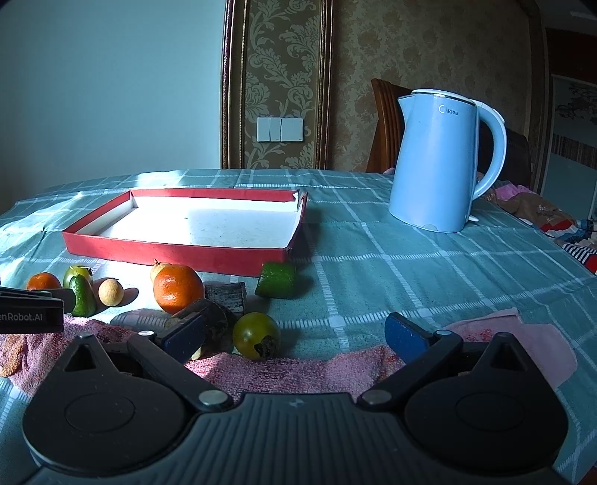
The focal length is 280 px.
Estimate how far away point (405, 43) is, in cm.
100.1
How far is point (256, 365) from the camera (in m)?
0.171
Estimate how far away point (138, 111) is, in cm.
78.0
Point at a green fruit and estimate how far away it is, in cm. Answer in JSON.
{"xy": [256, 332], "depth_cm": 17.4}
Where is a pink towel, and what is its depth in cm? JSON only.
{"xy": [289, 372], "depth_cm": 16.7}
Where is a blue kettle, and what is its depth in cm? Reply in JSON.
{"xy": [436, 187], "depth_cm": 39.6}
